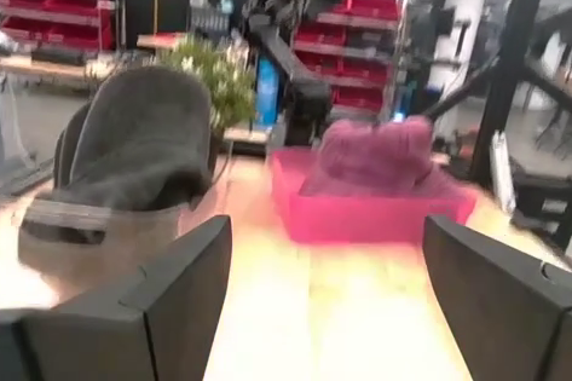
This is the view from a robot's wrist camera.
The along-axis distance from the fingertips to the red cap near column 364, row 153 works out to 15 in.
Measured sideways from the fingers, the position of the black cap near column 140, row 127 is 6 in left.
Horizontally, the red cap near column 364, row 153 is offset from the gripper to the right.
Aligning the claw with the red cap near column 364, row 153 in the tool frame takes 3 in right and 4 in down.
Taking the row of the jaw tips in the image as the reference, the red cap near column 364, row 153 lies above it.
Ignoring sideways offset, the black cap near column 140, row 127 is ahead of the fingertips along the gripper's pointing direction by 11 in.
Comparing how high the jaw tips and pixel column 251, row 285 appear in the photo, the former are higher.
